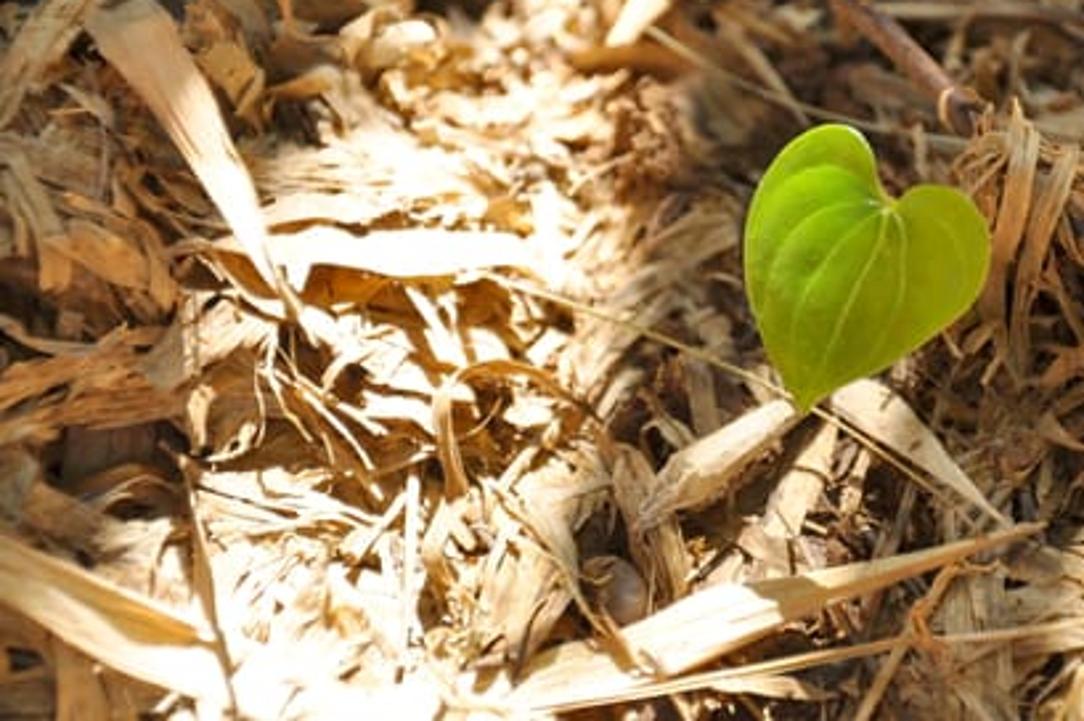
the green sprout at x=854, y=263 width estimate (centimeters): 4.1
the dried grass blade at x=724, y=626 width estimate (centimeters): 1.0
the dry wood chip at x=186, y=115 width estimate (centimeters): 1.0
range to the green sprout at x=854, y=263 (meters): 0.329
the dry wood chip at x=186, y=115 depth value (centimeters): 37.0
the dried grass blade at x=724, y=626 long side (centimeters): 8.5
